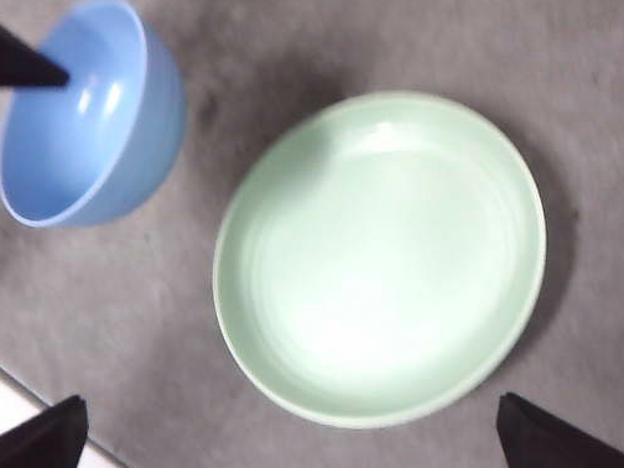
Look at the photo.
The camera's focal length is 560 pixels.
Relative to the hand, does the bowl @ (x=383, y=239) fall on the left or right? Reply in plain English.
The bowl @ (x=383, y=239) lies to the gripper's right.
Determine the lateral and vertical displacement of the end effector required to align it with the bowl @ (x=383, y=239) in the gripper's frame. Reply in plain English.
In the end effector's frame, pointing the fingers straight at the bowl @ (x=383, y=239) calls for a shift of 5.5 cm to the right and 2.8 cm down.
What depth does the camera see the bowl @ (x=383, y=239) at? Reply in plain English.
Seen from the camera, the bowl @ (x=383, y=239) lies at a depth of 33.9 cm.
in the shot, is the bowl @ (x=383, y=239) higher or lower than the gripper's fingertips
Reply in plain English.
In the shot, the bowl @ (x=383, y=239) appears higher than the gripper's fingertips.
